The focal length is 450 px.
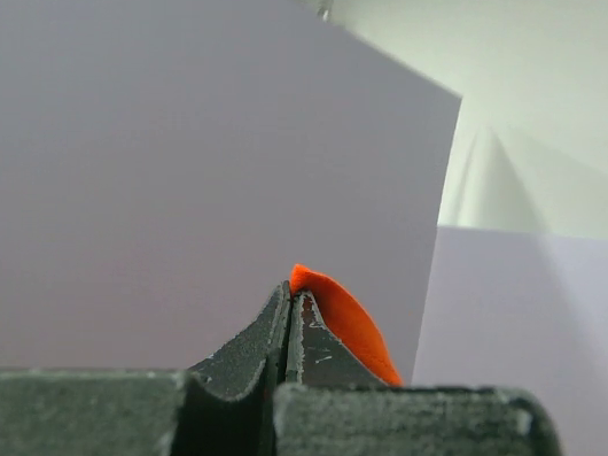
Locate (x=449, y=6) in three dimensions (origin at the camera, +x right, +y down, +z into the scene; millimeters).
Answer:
(440, -671, 1365)

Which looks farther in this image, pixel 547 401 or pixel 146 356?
pixel 547 401

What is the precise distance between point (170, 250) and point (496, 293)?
0.687 meters

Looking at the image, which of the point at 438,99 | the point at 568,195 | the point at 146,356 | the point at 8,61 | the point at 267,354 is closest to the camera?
the point at 267,354

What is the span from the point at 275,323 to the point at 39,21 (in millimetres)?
679

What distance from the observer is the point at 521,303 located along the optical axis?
36.12 inches

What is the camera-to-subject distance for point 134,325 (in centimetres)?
70.1

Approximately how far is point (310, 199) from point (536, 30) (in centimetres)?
76.0

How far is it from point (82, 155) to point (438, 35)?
1.131 m

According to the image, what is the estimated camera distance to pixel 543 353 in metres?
0.859

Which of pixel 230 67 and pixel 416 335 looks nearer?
pixel 230 67

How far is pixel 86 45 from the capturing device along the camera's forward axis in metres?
0.641

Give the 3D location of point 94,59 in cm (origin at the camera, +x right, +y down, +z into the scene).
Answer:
(-29.8, -24.0, 64.8)

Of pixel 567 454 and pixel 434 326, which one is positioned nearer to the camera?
pixel 567 454

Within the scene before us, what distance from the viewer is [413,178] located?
1014 millimetres

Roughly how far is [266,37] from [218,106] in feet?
0.506

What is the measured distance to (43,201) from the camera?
0.624 m

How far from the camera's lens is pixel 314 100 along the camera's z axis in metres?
0.851

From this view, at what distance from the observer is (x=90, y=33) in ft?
2.106

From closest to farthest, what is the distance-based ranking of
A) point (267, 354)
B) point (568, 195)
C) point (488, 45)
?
point (267, 354) < point (568, 195) < point (488, 45)

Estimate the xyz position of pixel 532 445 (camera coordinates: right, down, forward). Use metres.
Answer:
(0.016, 0.015, 0.030)

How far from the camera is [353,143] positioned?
909 mm

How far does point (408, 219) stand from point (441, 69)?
0.568 meters
